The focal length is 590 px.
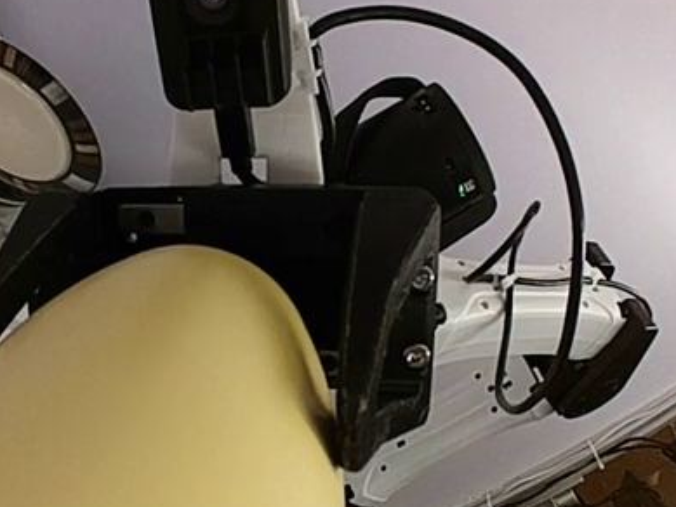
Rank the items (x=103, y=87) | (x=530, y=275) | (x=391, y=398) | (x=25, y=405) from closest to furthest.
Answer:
(x=25, y=405), (x=391, y=398), (x=530, y=275), (x=103, y=87)

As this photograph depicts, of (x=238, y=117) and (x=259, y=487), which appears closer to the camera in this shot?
(x=259, y=487)

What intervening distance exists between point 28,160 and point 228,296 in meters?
0.480

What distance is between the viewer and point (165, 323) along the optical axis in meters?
0.094

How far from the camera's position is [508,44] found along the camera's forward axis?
2.064ft

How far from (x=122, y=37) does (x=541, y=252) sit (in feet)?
1.913

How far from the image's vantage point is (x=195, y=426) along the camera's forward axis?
0.244 ft

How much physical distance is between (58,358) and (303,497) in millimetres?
41

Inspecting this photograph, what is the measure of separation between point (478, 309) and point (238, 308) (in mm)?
243

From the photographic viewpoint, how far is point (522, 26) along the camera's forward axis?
62.3 cm

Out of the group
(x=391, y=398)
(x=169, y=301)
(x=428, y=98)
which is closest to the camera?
(x=169, y=301)

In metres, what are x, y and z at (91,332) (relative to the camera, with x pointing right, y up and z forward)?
(-0.039, -0.013, 0.086)

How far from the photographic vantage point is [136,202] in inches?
6.68

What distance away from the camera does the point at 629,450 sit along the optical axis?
2.301ft

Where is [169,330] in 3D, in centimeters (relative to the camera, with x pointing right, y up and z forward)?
(-2.7, -1.3, 9.2)

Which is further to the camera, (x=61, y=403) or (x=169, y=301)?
(x=169, y=301)

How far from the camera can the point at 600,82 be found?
24.66 inches

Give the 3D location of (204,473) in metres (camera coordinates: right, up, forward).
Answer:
(-0.016, -0.027, 0.068)

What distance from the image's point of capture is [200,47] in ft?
0.496

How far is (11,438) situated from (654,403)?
819 millimetres

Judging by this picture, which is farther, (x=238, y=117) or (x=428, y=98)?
(x=428, y=98)

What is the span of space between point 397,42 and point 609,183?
302mm

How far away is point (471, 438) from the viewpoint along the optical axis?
48.7cm
